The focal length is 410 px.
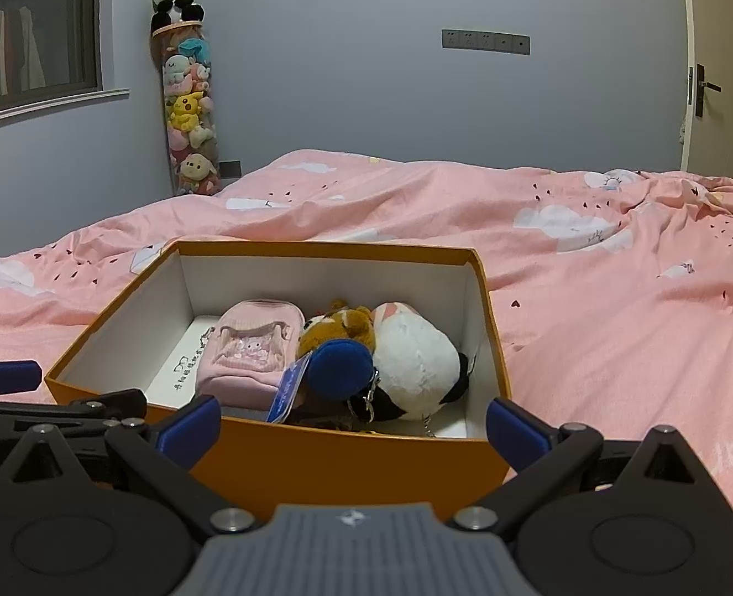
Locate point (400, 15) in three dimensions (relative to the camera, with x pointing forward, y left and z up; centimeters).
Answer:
(161.2, -16.8, 131.9)

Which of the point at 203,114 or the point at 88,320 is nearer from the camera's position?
the point at 88,320

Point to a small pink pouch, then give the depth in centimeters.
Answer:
(252,354), 32.8 centimeters

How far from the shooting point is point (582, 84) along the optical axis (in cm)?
159.2

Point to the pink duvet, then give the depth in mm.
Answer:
[639,315], 299 mm

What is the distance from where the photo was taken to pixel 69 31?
1206 mm

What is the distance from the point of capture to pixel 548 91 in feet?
5.43

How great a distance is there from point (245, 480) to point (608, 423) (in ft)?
0.72

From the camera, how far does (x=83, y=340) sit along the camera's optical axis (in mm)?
255

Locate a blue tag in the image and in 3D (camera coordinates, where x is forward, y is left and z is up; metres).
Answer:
[287,390], at (0.278, 0.054, -0.064)

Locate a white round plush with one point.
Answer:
(412, 360)

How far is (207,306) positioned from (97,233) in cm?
34.6

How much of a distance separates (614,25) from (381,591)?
88.28 inches

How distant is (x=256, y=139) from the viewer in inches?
78.42

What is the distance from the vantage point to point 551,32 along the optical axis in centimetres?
151.3

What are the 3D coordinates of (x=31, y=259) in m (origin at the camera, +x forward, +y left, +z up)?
(0.490, 0.524, 0.061)

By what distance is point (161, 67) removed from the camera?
1.73 meters

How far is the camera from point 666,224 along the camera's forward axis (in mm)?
706

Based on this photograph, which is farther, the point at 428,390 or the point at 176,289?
the point at 176,289

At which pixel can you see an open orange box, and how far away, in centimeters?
[340, 465], 20.3 centimeters

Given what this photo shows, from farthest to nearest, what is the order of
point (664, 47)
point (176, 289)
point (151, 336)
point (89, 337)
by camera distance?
point (664, 47) > point (176, 289) > point (151, 336) > point (89, 337)

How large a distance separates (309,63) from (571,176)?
1380 millimetres

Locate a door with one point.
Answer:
[716, 55]
